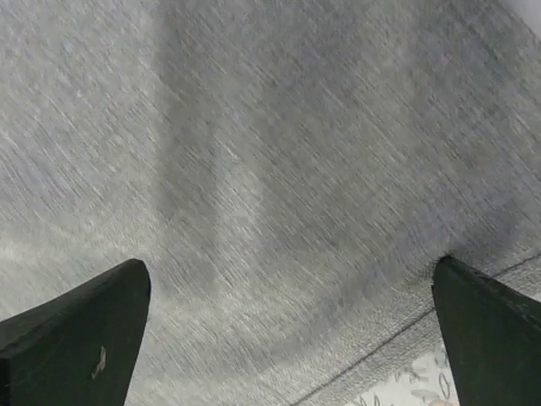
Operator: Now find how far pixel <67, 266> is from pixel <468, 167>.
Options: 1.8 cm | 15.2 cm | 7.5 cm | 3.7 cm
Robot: 15.2 cm
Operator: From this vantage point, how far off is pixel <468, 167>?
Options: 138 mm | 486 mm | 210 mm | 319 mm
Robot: 138 mm
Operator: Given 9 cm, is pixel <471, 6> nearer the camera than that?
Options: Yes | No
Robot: No
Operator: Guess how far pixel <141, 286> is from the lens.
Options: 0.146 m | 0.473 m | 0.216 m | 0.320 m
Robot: 0.146 m
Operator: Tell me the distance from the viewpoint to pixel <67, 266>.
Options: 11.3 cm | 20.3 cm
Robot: 20.3 cm
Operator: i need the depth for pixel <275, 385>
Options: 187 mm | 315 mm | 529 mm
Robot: 187 mm
